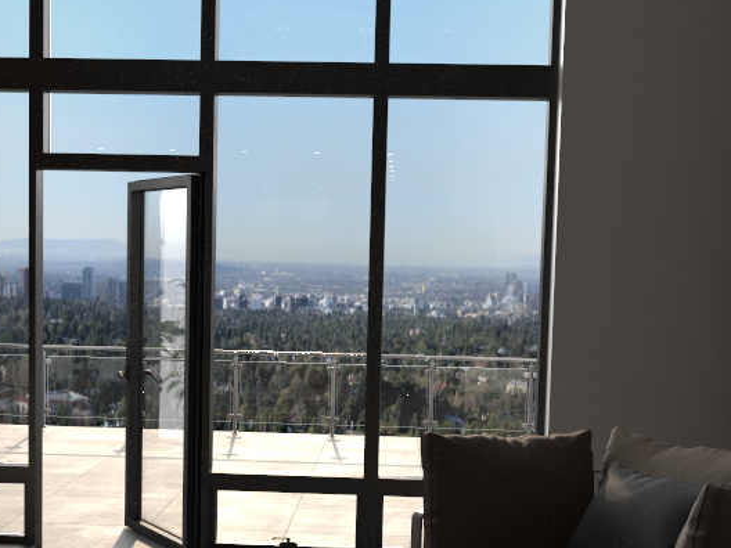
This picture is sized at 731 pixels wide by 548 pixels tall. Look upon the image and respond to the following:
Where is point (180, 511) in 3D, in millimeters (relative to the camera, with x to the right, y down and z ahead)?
(-977, 1254, 6303)

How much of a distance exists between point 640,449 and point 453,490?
782 millimetres

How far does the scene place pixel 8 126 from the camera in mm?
6181

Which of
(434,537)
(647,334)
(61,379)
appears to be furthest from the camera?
(61,379)

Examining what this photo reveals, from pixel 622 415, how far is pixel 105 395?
6.15 meters

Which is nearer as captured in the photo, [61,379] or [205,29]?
[205,29]

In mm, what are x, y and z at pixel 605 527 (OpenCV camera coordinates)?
(889, 941, 4449)

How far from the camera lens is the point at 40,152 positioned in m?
6.07

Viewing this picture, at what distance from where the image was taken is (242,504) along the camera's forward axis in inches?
242

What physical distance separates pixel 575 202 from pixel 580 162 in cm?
19

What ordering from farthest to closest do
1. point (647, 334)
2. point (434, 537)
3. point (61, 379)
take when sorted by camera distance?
point (61, 379) → point (647, 334) → point (434, 537)

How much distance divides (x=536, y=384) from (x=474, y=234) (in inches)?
32.0

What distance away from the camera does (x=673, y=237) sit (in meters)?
5.82

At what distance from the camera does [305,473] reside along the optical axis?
6.10 m

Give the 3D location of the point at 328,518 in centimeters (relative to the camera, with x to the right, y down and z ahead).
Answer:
(-19, 125, 612)

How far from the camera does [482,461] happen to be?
4694 mm

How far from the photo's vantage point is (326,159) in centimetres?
613

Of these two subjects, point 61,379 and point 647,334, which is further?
point 61,379

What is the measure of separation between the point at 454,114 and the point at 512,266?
810 mm

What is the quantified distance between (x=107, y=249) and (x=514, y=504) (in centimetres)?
1994

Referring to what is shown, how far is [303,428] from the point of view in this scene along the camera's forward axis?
20.2 ft

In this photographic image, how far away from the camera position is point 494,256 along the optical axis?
20.0 ft

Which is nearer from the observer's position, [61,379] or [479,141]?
[479,141]
